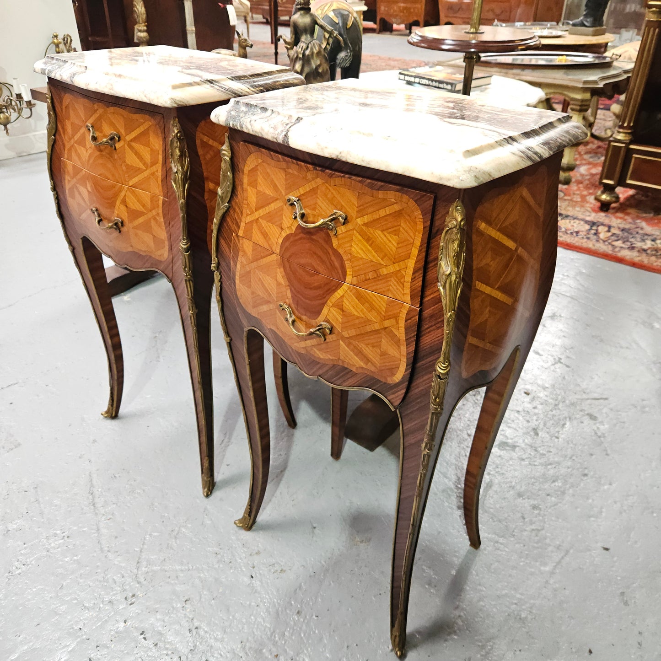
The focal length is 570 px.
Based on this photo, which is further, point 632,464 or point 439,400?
point 632,464

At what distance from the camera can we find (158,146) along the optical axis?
1044mm

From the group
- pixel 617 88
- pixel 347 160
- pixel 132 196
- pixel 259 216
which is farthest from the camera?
pixel 617 88

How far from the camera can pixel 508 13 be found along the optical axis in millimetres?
6738

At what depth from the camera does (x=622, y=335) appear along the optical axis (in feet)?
6.49

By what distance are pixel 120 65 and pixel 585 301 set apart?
1.78 meters

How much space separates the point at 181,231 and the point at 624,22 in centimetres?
731

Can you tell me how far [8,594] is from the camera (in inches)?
44.9

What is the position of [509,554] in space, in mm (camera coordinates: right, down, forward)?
(392, 488, 1245)

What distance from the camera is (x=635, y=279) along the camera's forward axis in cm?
234

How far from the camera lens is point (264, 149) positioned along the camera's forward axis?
87 centimetres

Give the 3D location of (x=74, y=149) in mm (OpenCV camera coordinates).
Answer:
(-542, -383, 1207)

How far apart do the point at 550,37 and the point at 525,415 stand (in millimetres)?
3518

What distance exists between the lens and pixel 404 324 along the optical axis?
0.79 m

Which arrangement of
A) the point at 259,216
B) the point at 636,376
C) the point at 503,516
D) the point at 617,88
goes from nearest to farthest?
the point at 259,216
the point at 503,516
the point at 636,376
the point at 617,88

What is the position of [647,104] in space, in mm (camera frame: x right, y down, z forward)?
(1569, -1120, 2826)

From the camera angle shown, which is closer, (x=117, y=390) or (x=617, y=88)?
(x=117, y=390)

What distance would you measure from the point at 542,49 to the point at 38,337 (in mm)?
3781

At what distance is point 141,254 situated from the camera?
1.20m

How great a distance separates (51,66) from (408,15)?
7.46 meters

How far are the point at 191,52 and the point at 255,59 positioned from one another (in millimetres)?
5167

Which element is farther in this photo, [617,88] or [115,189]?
[617,88]

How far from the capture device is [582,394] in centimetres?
171
